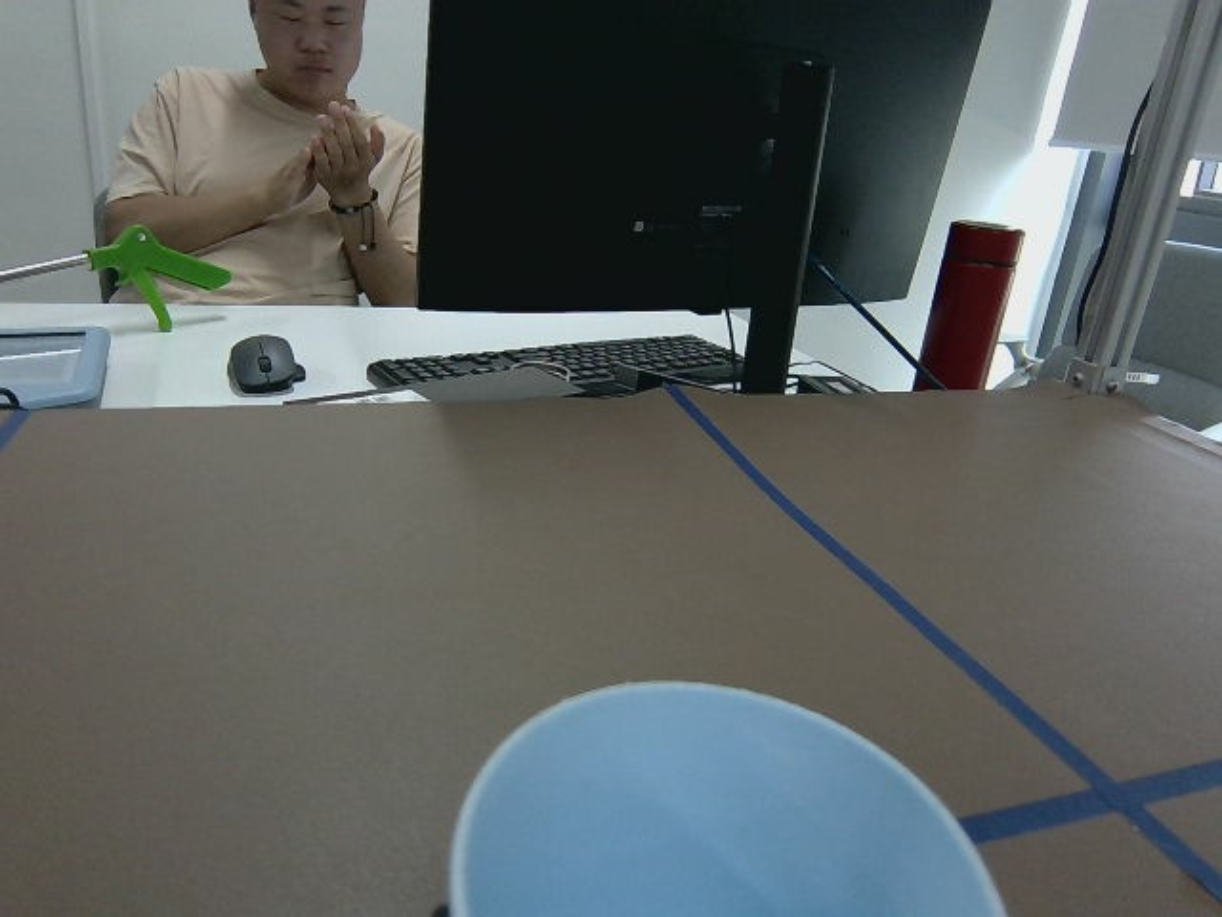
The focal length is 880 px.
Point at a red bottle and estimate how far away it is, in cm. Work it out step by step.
Location: (969, 308)
Edge pixels: (932, 300), (1002, 317)
Size in pixels = sqrt((1002 - 932)^2 + (317 - 300)^2) = 72 px
Physical size: about 6.2 cm
Depth = focal length * physical size / size in pixels = 880 * 6.2 / 72 = 75.8 cm
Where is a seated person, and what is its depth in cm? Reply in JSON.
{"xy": [270, 172], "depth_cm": 136.0}
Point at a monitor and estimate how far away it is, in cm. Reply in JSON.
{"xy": [688, 155], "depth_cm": 70.7}
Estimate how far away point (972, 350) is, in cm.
79.3
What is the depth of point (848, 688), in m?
0.329
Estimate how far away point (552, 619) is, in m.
0.353
